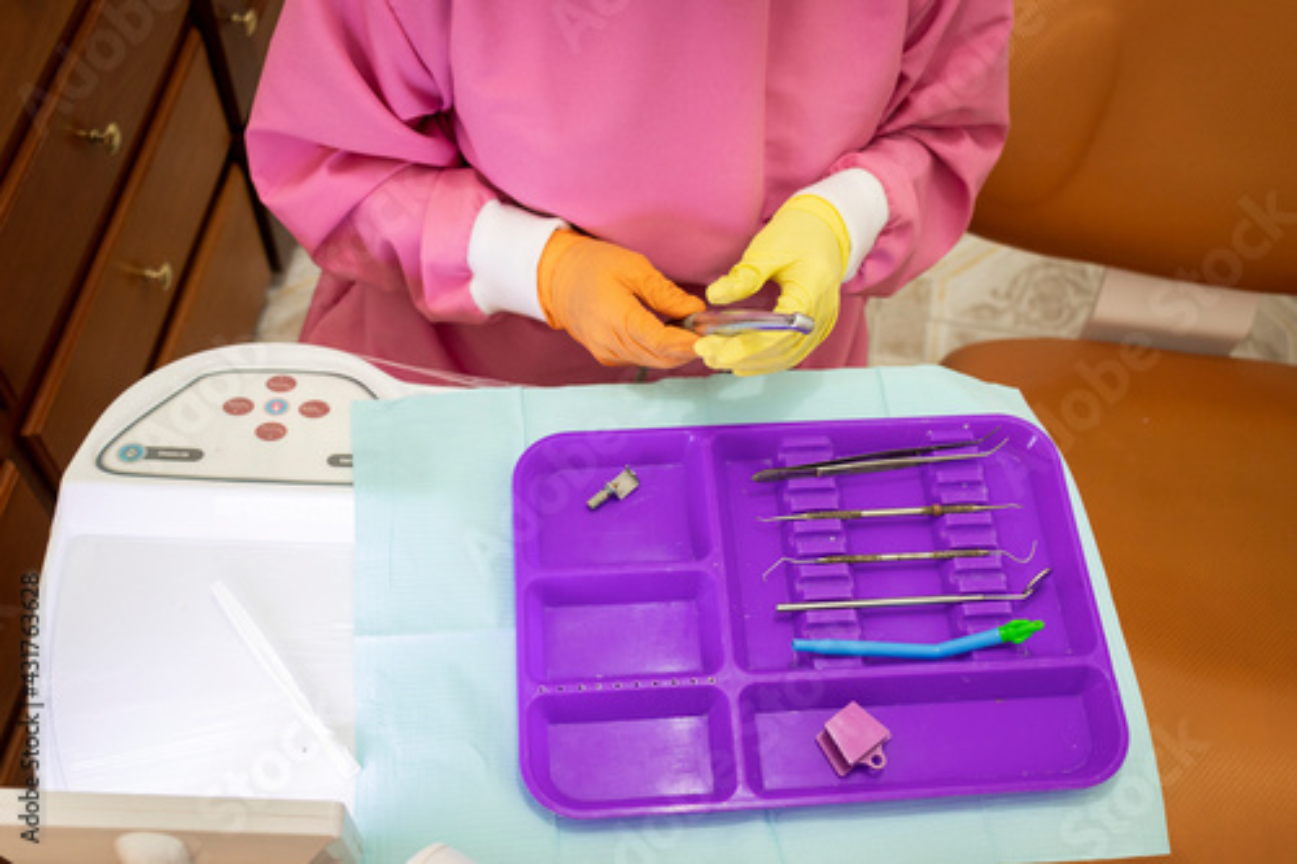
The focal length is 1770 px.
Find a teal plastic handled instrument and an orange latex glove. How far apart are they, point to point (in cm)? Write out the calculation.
Teal plastic handled instrument: at (922, 649), depth ≈ 103.7 cm
Orange latex glove: at (613, 302), depth ≈ 111.3 cm
Difference in the image plane ≈ 27.7 cm
Depth difference = 111.3 - 103.7 = 7.6 cm
Distance = √(difference in the image plane² + depth difference²) = √(27.7² + 7.6²) = 28.7 cm
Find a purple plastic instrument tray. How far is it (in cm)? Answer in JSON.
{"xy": [717, 639], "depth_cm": 103.9}
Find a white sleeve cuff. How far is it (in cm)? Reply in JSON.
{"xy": [509, 258], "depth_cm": 114.1}
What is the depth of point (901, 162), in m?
1.20
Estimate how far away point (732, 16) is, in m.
1.08
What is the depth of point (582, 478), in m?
1.11
